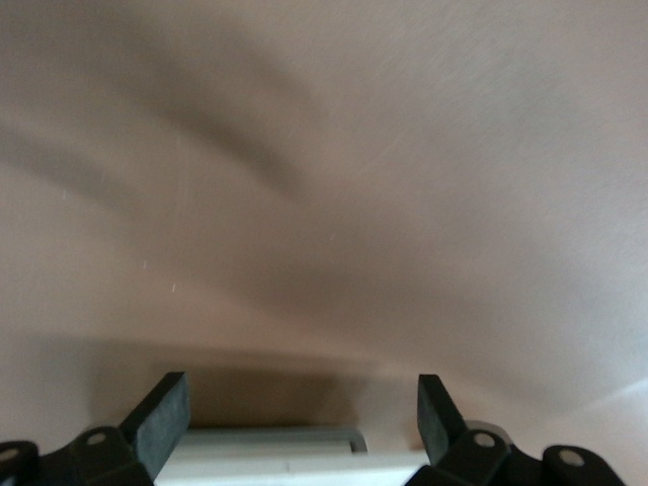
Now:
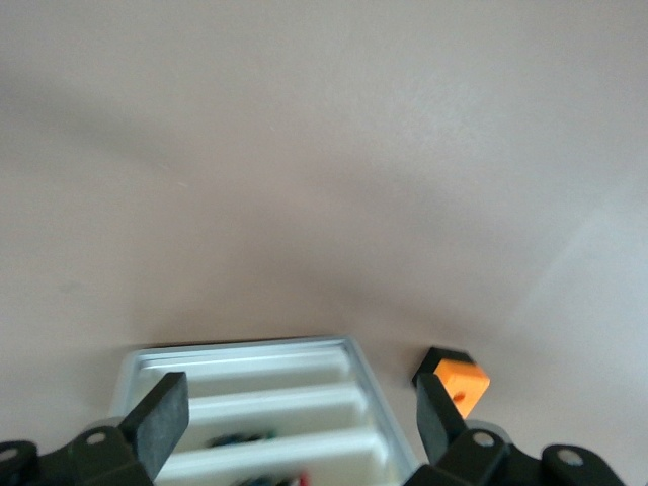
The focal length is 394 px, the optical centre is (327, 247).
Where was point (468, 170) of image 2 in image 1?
[586, 306]
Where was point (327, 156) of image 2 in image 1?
[404, 277]
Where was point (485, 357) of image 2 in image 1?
hidden
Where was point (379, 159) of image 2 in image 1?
[475, 286]
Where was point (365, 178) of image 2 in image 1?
[445, 304]
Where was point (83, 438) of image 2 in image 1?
on the gripper
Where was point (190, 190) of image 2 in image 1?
[182, 297]
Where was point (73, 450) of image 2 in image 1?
on the gripper
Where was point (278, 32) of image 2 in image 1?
[392, 100]
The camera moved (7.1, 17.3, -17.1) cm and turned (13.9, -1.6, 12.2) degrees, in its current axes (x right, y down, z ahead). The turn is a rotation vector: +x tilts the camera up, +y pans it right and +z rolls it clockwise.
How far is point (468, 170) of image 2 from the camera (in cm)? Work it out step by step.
Match in image 1: (586, 306)
Lens distortion: small
Corrected for the turn = (586, 306) rotated by (-13.9, 1.6, -12.2) degrees = (634, 347)
Disparity in y = 347 - 170 = 177 px
Pixels from centre = 347 - 247 = 100 px
Depth = (focal length * move down - pixels from centre * move ahead) / disparity = (394 * 17.3 - 100 * (-17.1)) / 177 = (6816.2 - (-1710)) / 177 = 8526.2 / 177 = 48.2 cm
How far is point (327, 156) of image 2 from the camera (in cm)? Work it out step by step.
Match in image 1: (404, 277)
Lens distortion: small
Corrected for the turn = (404, 277) rotated by (-13.9, 1.6, -12.2) degrees = (435, 357)
Disparity in y = 357 - 156 = 201 px
Pixels from centre = 357 - 247 = 110 px
Depth = (focal length * move down - pixels from centre * move ahead) / disparity = (394 * 17.3 - 110 * (-17.1)) / 201 = (6816.2 - (-1881)) / 201 = 8697.2 / 201 = 43.3 cm
